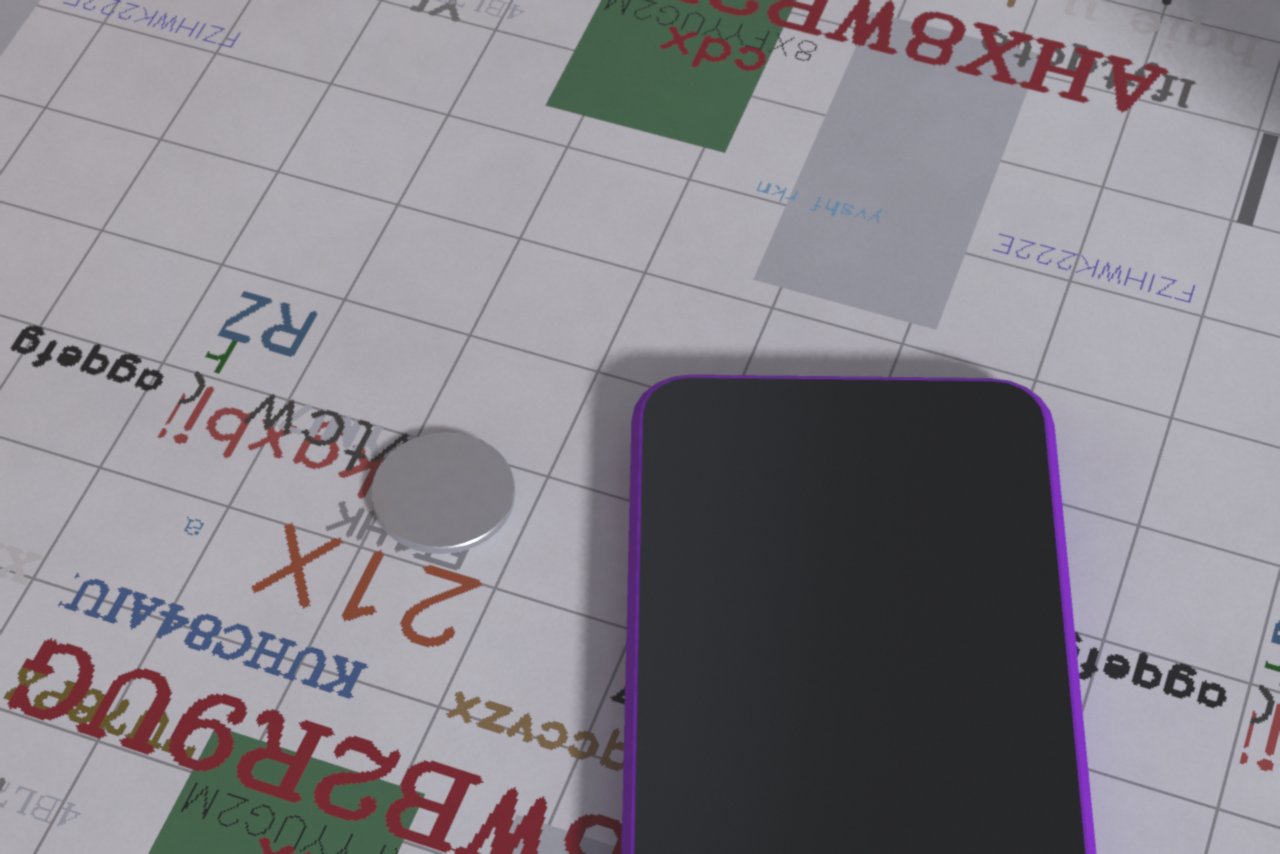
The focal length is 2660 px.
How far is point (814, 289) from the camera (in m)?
0.49
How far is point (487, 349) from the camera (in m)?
0.48
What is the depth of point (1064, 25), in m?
0.53
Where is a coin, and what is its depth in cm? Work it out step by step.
Location: (443, 493)
Opposite edges: (372, 493), (514, 493)
Apparent size = 514 - 372 = 142 px
True size ~ 2.4 cm
Distance = focal length * true size / apparent size = 2660 * 2.4 / 142 = 45.0 cm
